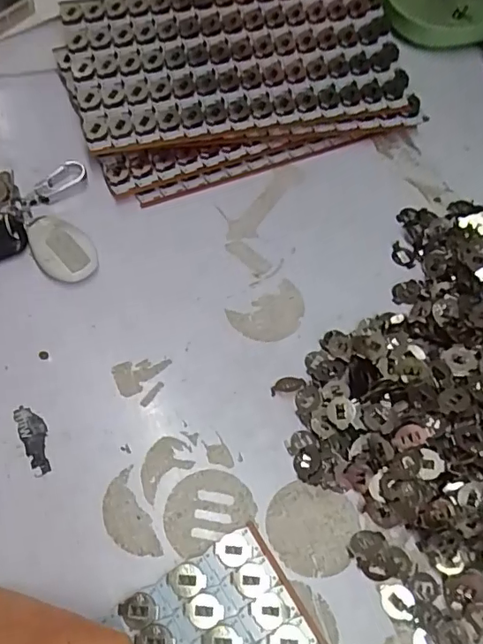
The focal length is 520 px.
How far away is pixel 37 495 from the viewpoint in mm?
286

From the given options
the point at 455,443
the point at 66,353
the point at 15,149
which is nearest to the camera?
the point at 455,443

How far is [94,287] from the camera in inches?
13.94

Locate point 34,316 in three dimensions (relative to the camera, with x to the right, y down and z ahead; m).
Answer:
(-0.140, -0.003, 0.341)

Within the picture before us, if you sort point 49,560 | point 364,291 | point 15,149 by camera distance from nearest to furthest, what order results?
point 49,560 < point 364,291 < point 15,149

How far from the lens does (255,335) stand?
1.153 feet

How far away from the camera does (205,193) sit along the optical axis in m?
0.403

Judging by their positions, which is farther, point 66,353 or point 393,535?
point 66,353

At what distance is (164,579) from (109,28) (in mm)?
414

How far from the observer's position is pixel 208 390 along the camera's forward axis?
0.329 meters

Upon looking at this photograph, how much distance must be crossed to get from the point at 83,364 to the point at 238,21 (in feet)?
0.992

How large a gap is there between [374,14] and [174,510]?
1.426ft

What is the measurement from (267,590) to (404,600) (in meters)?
0.076

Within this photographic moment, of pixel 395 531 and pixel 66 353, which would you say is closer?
pixel 395 531

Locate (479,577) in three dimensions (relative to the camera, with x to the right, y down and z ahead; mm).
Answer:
(132, 142, 284)

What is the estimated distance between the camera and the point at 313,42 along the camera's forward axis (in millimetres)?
442

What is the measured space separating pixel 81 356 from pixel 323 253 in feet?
0.614

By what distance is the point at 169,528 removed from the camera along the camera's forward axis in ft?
0.938

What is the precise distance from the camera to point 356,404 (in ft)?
1.036

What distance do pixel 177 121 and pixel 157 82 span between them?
1.55 inches

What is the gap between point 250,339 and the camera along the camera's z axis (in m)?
0.349

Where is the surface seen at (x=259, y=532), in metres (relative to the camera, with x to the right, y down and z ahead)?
(0.010, 0.122, 0.288)

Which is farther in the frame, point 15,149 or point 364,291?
point 15,149
